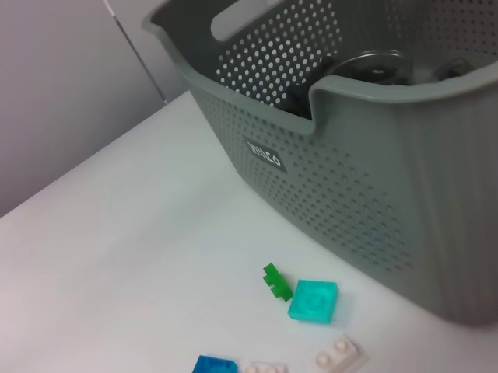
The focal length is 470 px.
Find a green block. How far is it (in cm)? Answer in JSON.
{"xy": [277, 280], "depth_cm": 38.7}
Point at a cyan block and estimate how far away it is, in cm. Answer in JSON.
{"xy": [313, 300], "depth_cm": 36.5}
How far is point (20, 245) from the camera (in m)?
0.623
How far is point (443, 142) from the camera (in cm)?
20.1
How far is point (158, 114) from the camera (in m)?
0.746
